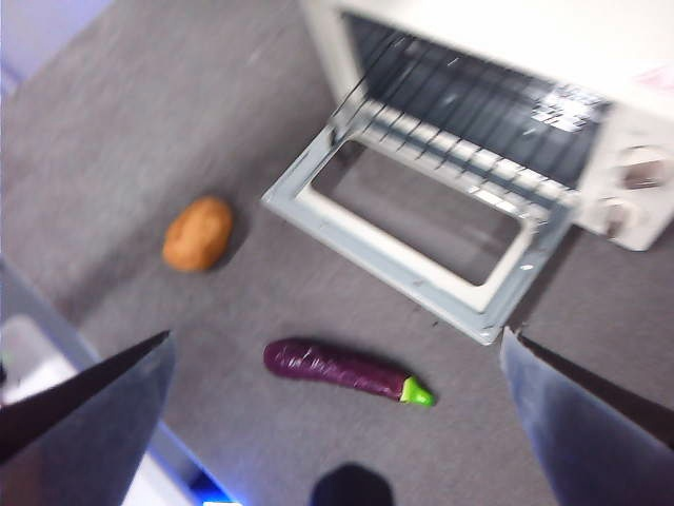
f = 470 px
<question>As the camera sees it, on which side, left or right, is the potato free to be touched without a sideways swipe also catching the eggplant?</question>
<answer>left</answer>
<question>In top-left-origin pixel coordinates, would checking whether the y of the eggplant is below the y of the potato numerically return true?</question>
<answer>no</answer>
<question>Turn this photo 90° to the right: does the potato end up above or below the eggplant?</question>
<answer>above</answer>
